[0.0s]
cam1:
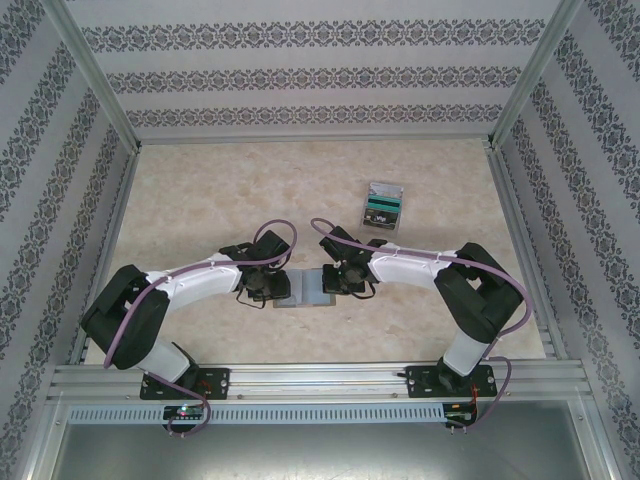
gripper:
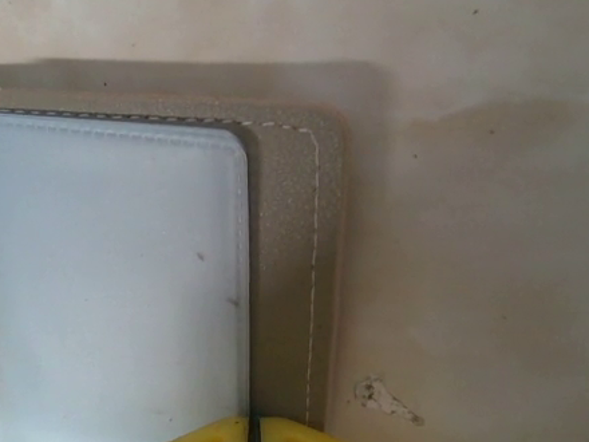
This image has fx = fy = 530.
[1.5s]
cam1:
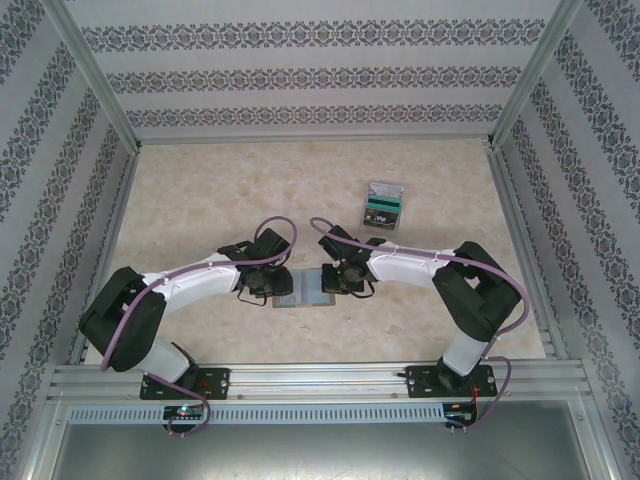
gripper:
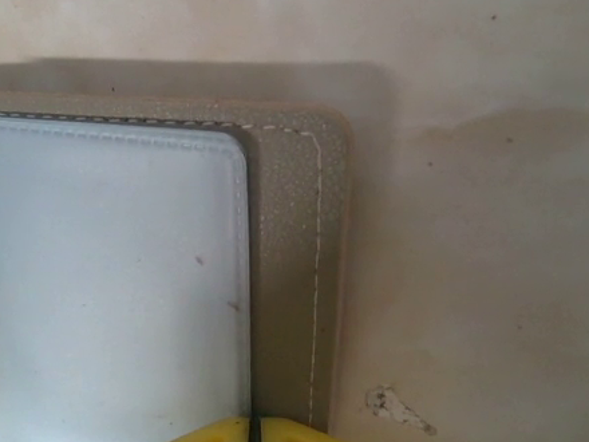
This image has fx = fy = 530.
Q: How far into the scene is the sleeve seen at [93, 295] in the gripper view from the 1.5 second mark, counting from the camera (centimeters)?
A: 8.8 centimeters
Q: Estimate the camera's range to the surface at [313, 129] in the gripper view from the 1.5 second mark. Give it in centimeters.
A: 7.7 centimeters
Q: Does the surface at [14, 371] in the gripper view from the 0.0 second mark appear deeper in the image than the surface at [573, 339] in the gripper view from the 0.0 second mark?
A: yes
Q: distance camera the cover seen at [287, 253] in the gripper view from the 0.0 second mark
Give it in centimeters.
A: 8.2 centimeters
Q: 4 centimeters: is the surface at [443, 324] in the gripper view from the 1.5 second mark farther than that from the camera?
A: yes
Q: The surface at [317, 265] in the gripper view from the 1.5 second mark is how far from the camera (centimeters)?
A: 8.1 centimeters
